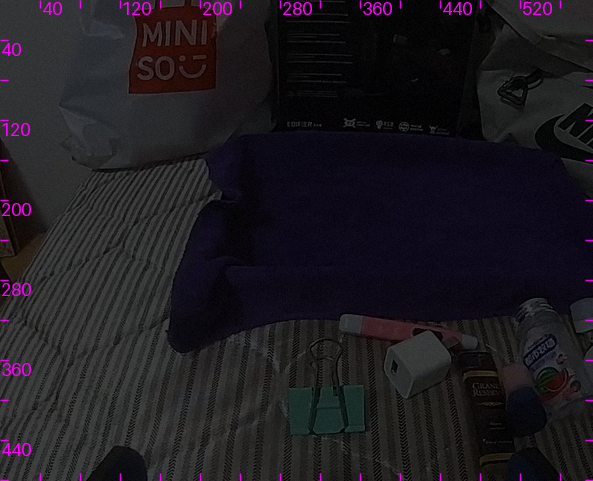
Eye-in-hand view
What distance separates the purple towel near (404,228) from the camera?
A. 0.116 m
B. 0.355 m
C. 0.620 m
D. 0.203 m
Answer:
B
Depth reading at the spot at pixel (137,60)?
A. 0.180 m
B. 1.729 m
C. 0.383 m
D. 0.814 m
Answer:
C
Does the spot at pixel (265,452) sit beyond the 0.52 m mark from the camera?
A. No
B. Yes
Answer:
A
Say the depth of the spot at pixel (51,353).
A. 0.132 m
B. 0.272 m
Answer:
B
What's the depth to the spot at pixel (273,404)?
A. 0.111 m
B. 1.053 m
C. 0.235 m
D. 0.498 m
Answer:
C
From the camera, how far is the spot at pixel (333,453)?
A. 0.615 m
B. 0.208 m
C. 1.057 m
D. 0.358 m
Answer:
B
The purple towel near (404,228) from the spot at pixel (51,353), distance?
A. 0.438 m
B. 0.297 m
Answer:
B
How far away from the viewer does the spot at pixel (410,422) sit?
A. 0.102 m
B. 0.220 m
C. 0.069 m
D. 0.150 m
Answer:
B
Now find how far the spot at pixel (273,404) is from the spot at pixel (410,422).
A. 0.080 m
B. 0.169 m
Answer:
A
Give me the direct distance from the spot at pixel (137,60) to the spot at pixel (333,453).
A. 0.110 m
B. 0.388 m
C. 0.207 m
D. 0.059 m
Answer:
B
